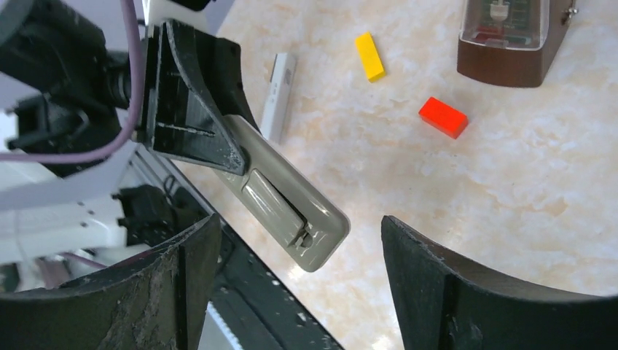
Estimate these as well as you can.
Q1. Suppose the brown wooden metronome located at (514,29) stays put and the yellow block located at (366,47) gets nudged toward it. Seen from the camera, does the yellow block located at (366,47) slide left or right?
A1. right

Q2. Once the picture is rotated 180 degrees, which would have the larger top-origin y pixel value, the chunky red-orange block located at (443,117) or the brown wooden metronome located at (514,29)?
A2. the brown wooden metronome

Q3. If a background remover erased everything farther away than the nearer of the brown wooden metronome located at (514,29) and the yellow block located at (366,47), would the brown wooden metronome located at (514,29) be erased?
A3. no

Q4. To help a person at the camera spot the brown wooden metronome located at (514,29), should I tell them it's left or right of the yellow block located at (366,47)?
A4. right

